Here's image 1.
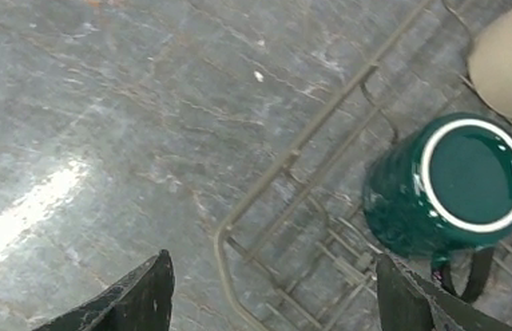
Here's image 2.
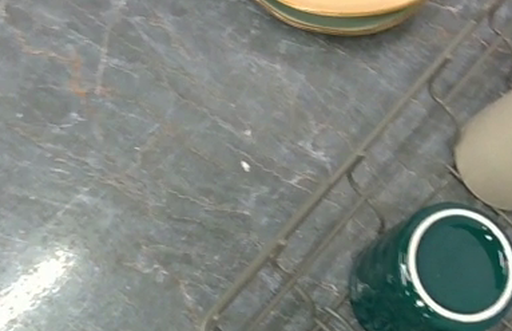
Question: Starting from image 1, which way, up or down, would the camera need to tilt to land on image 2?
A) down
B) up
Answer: B)

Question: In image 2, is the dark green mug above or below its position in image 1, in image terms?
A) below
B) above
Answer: A)

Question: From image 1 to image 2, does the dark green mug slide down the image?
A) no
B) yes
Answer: B)

